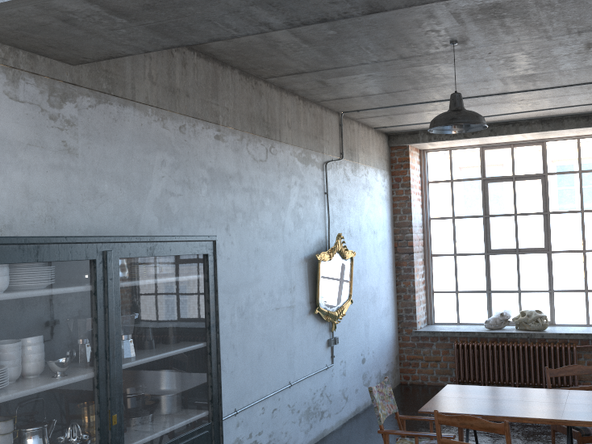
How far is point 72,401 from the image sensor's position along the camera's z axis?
3681mm

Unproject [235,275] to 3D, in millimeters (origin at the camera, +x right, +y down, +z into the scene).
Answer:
(-546, 487, 6494)

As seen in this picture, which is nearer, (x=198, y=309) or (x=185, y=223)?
(x=198, y=309)

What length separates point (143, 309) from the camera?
14.0 ft

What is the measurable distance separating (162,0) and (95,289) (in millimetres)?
1553

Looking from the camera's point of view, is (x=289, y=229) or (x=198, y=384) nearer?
(x=198, y=384)

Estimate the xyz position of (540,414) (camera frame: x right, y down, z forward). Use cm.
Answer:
(180, 142, 529)

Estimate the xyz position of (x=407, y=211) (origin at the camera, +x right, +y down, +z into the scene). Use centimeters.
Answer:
(174, -17, 1115)

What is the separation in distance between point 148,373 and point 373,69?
3.96m

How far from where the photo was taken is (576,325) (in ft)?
35.5

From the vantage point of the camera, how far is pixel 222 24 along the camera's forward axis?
390cm

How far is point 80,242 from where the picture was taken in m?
3.73

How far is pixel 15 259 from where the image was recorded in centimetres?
334

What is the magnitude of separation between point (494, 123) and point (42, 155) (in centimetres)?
772

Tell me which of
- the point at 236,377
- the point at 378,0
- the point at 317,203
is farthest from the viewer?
the point at 317,203

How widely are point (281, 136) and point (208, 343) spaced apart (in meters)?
3.18

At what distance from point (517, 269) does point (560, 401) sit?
573 cm

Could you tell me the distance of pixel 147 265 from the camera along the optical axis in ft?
14.2

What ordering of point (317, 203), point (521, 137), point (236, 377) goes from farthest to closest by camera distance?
point (521, 137), point (317, 203), point (236, 377)

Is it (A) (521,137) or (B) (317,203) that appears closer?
(B) (317,203)

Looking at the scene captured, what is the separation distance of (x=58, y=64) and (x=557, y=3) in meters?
3.54

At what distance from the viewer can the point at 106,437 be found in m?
3.88

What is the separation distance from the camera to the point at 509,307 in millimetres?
11264
